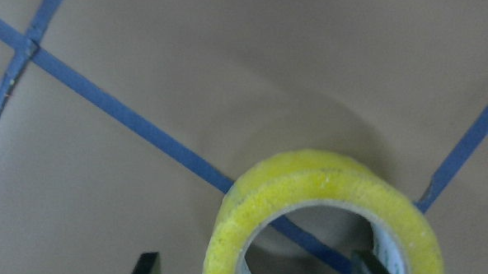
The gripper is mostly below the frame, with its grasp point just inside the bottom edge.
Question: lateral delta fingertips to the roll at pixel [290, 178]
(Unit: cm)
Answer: Right: 1.8 cm

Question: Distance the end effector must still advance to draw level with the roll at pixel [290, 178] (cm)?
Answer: 1.8 cm

